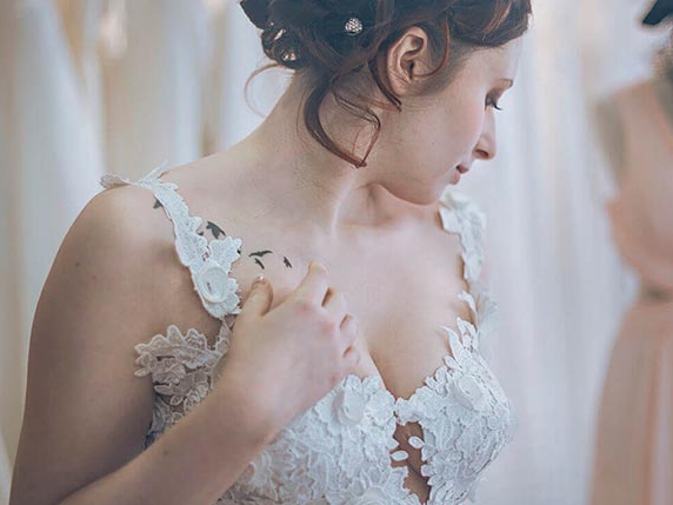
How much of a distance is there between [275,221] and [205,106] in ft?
1.48

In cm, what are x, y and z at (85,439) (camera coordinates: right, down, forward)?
(-17, 13, 62)

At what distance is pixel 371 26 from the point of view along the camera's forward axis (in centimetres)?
66

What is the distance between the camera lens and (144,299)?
0.64m

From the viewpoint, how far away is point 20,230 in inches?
36.1

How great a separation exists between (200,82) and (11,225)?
1.03 feet

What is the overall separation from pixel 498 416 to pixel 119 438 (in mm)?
314

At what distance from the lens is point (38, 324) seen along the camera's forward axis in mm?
640

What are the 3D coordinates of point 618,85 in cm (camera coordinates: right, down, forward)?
(48, -29, 151)

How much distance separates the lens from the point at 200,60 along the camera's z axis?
111 cm

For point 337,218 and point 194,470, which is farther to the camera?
point 337,218

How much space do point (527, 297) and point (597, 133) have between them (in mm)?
308

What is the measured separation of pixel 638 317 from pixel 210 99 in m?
0.81

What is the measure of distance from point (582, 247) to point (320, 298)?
1.12 meters

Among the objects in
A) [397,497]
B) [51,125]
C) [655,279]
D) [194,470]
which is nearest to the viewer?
[194,470]

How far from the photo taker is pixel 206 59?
112 cm

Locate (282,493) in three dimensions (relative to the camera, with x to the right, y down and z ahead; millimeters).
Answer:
(-40, 180, 664)

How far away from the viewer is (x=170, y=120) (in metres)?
1.08

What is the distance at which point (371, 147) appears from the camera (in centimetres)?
71

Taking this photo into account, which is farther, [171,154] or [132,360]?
[171,154]

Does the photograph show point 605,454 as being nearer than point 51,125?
No

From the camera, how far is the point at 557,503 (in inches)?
60.5

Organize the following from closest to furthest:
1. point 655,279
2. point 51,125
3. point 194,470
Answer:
1. point 194,470
2. point 51,125
3. point 655,279
